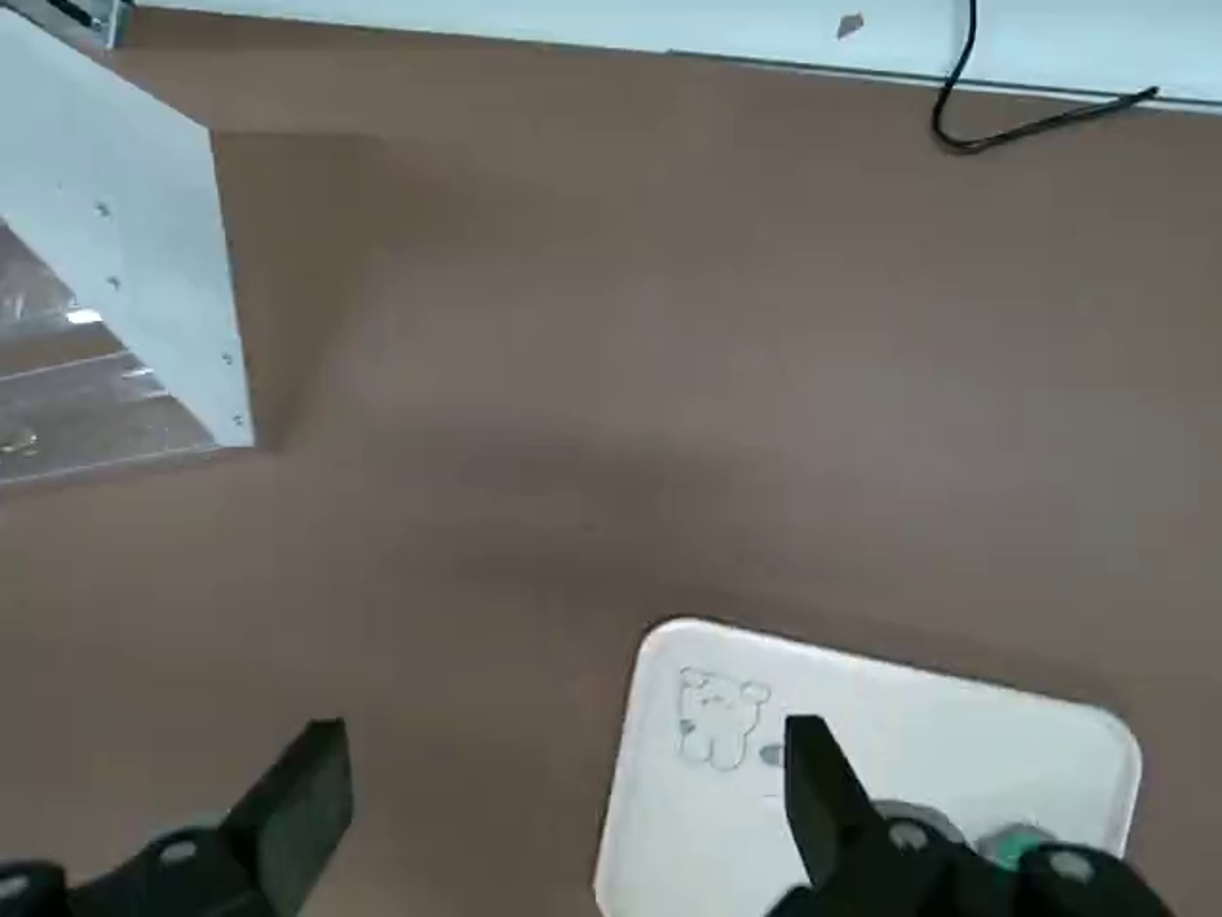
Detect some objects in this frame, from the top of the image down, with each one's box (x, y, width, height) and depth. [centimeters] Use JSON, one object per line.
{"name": "black cable", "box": [930, 0, 229, 155], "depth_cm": 43.8}
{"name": "clear plastic box", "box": [0, 222, 218, 265], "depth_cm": 56.0}
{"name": "white rectangular tray", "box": [596, 619, 546, 298], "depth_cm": 48.7}

